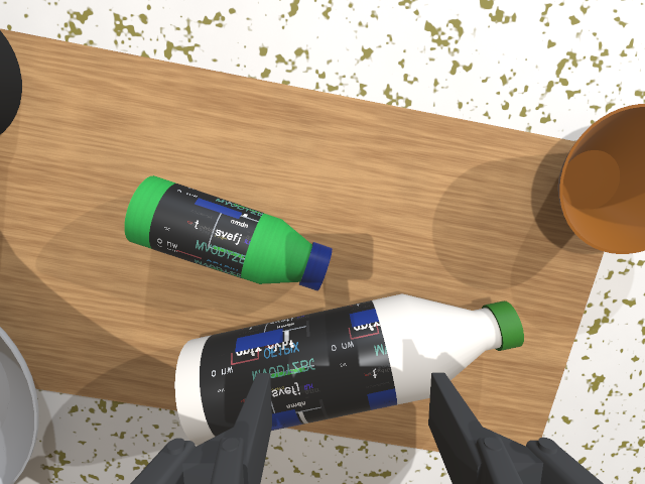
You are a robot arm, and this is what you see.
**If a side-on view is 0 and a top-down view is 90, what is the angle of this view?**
79 deg

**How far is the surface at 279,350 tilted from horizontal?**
51 deg

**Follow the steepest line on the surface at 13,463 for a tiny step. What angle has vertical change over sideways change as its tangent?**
33 deg

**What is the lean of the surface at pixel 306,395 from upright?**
89 deg

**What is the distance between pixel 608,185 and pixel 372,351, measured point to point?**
0.201 m

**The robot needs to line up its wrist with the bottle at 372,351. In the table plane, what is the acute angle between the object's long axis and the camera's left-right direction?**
13 deg

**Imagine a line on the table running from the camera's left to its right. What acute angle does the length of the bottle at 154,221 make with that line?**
19 deg

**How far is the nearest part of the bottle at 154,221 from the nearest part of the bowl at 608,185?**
0.140 m

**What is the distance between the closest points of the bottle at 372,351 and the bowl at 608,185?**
0.056 m

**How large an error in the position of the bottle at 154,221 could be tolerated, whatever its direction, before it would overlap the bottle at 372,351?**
0.014 m

